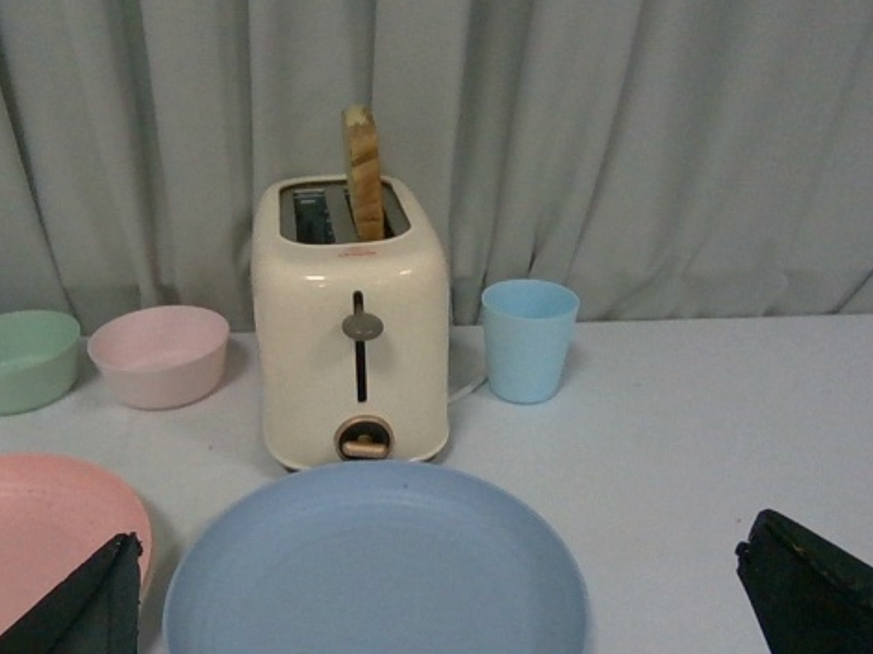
Question: Tell me how far the end effector's fingertips are from the blue plate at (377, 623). Measure in centimeters.
Answer: about 32.9 cm

Question: Please find the distance between the toaster and the gripper's fingertips. Measure in centimeters.
Answer: about 35.5 cm

